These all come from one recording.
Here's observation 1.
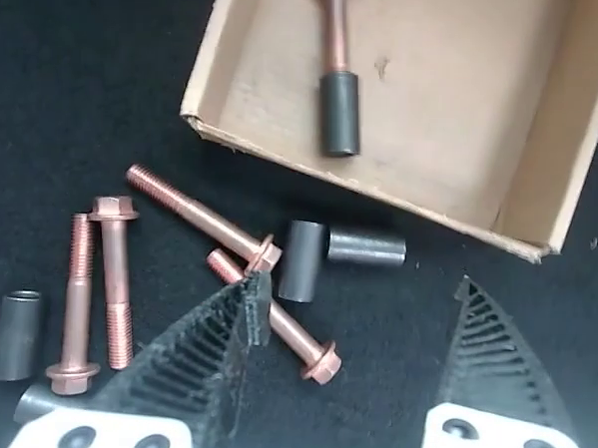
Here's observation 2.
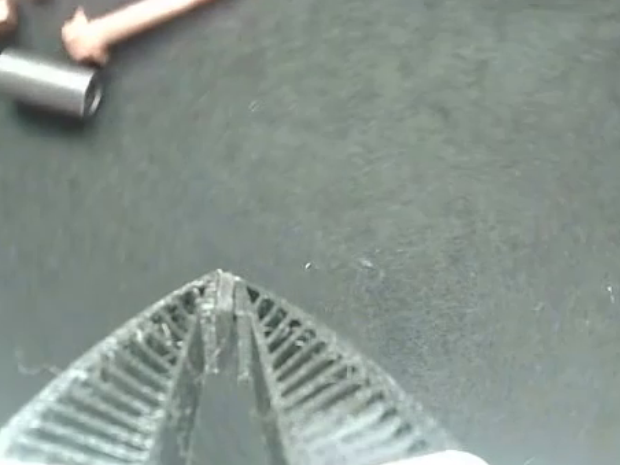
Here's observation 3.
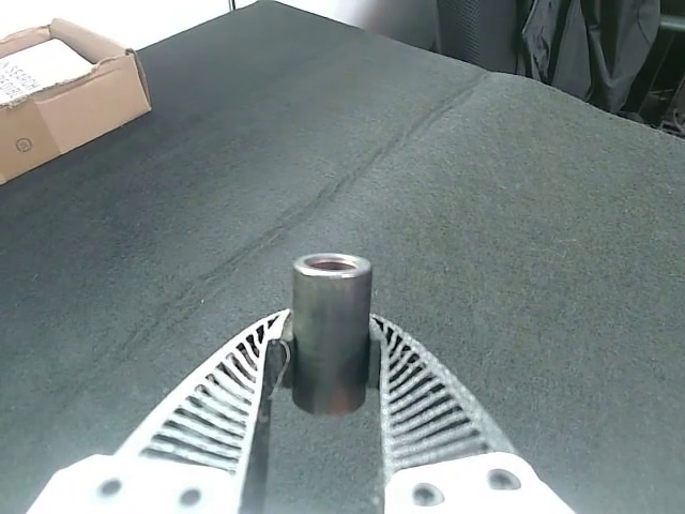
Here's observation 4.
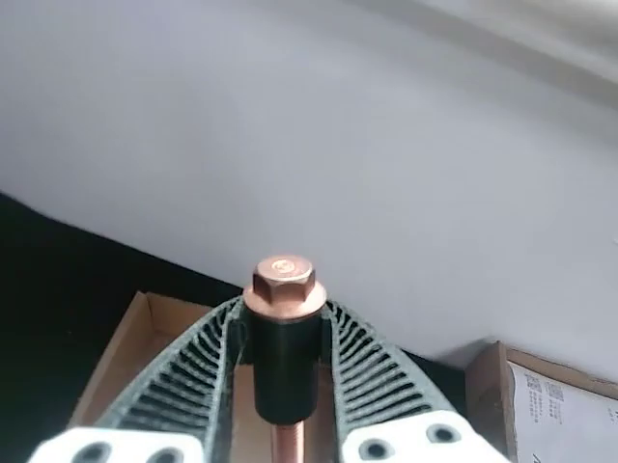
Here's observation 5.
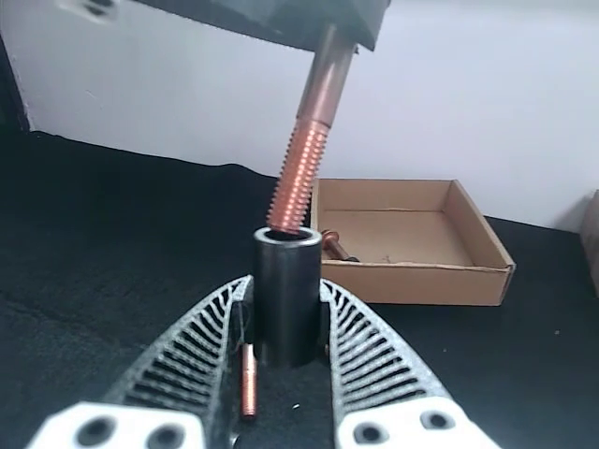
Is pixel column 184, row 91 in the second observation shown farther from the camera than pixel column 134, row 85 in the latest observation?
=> No
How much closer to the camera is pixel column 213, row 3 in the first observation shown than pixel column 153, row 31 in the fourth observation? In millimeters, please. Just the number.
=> 36
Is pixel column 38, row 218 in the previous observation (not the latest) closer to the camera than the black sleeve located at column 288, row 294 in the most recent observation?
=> No
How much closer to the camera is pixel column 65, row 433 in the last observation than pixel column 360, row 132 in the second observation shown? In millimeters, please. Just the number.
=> 158
